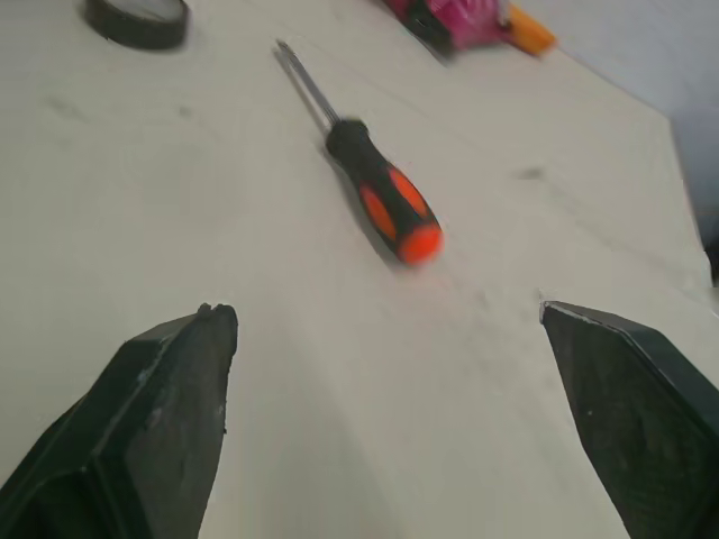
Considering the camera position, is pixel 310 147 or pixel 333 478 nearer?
pixel 333 478

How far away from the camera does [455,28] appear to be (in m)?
0.389

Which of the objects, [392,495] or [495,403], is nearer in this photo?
[392,495]

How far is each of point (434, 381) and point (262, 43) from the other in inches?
9.31

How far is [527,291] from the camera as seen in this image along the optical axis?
0.225 meters

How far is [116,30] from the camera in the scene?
22.4 centimetres

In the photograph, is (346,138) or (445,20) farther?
(445,20)

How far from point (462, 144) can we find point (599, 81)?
388 mm

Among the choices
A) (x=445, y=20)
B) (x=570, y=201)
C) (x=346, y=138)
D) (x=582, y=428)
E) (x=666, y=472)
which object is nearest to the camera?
(x=666, y=472)

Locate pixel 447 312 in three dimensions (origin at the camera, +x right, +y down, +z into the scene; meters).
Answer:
(0.037, 0.018, 0.193)

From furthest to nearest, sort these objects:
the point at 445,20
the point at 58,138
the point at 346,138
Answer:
the point at 445,20, the point at 346,138, the point at 58,138

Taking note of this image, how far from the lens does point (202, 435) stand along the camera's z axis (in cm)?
7.7

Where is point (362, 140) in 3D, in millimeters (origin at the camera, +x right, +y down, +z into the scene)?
(0, -67, 226)

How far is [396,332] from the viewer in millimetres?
175

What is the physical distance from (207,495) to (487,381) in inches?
4.91

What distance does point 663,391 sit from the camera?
6.2 cm

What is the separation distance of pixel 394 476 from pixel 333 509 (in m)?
0.023

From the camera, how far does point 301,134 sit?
235 mm

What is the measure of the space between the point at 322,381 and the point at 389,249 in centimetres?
7.9

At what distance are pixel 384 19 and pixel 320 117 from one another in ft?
0.693

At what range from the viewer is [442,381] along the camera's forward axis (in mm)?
167

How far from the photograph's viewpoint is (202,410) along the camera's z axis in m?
0.078

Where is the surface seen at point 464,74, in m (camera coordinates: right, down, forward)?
(0.090, -0.175, 0.390)
